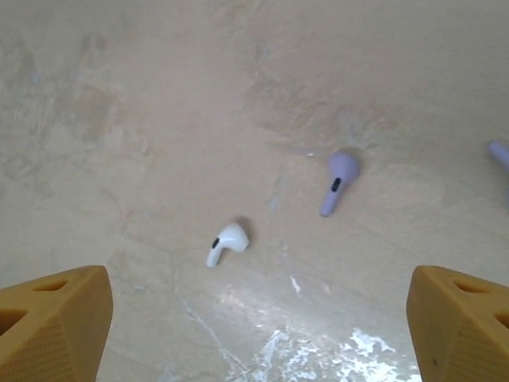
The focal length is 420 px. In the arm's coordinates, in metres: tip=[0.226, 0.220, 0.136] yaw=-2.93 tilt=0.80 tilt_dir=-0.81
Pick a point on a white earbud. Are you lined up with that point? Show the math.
White earbud: pixel (229, 241)
Where the gripper would land if lowered straight down: (383, 248)
Gap right in the picture ~ -0.082 m
Gap up in the picture ~ 0.001 m
Picture right, in the arm's axes = (cos(yaw), sin(yaw)) = (cos(-2.93), sin(-2.93)) = (-0.978, -0.210)
Picture up, in the arm's axes = (-sin(yaw), cos(yaw)) = (0.210, -0.978)
Move = gap right * picture right + gap up * picture up = -0.082 * (-0.978, -0.210) + 0.001 * (0.210, -0.978) = (0.080, 0.016) m
Target = tip + move = (0.226, 0.220) + (0.080, 0.016) = (0.306, 0.236) m
Length of the move = sqrt(0.080**2 + 0.016**2) = 0.082 m
Lined up (within 0.02 m)? 0.082 >= 0.02, so no
